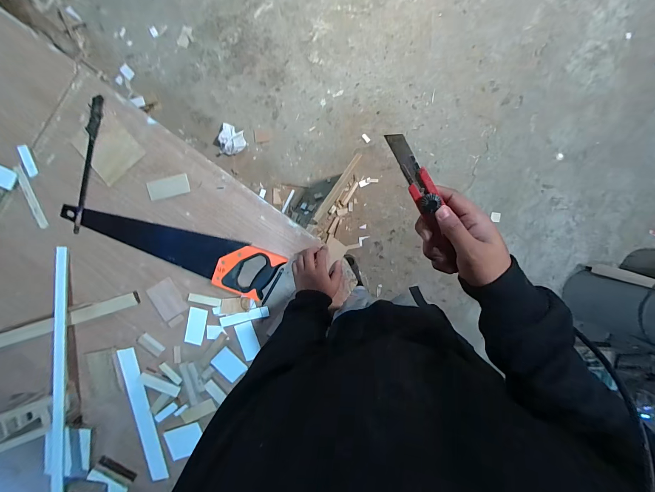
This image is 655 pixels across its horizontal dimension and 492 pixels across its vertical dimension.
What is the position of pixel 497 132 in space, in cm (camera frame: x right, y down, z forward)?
(78.8, -52.9, 139.9)

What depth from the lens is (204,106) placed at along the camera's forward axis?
143.1cm

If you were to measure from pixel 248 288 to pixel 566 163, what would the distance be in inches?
60.39

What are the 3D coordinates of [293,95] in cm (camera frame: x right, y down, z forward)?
(-16.2, -70.5, 140.8)

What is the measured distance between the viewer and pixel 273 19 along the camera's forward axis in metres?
1.381

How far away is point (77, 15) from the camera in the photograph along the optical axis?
140.9 centimetres

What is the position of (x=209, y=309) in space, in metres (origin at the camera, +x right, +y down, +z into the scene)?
(-0.287, 0.153, 0.728)

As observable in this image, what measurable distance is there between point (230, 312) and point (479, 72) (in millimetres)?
1486

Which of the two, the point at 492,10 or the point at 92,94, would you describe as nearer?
the point at 92,94

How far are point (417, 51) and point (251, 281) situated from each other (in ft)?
4.336

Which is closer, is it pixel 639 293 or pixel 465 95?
pixel 639 293

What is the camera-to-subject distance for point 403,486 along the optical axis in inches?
11.98

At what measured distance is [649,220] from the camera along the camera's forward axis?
1416mm

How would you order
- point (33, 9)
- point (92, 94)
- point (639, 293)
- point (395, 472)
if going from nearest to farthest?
1. point (395, 472)
2. point (92, 94)
3. point (639, 293)
4. point (33, 9)

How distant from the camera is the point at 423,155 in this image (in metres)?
1.423

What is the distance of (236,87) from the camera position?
4.655ft

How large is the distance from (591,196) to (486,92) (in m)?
0.696

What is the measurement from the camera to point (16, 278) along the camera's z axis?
825 mm

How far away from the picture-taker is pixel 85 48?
142.0 centimetres

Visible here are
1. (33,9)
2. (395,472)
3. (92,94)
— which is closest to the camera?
(395,472)

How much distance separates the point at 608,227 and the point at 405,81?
3.880 ft

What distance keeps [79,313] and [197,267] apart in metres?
0.334
